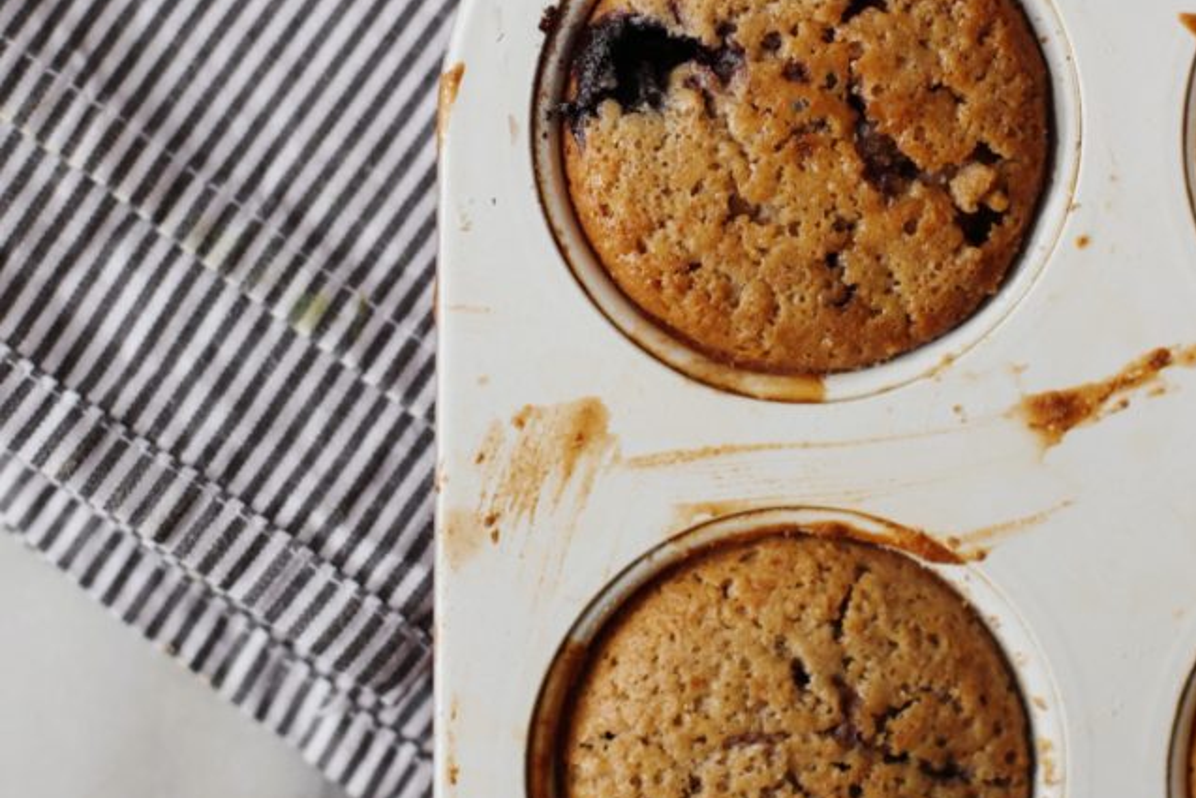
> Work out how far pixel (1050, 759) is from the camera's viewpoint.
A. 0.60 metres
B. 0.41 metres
B
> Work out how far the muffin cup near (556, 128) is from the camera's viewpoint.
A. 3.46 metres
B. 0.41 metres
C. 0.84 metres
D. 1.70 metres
B
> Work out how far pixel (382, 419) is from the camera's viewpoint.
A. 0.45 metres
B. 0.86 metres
A
